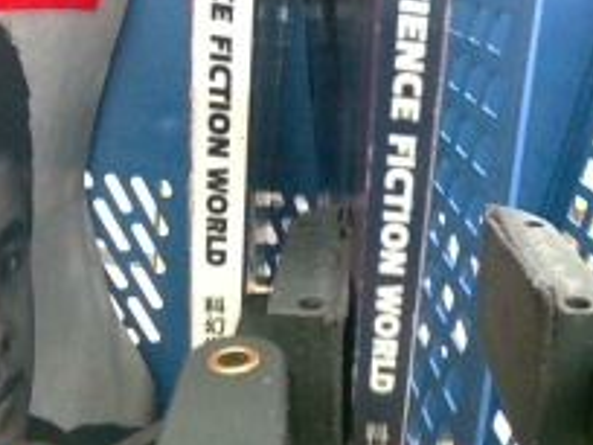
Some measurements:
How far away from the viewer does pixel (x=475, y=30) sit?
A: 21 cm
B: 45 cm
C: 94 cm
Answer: A
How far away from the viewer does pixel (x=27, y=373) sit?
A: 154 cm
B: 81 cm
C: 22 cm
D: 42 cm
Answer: C
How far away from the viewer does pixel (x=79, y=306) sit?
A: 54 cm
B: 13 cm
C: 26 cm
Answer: C
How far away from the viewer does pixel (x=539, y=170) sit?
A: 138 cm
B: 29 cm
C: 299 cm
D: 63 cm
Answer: B
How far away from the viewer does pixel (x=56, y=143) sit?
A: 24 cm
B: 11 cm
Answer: A
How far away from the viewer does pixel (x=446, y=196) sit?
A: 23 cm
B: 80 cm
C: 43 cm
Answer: A
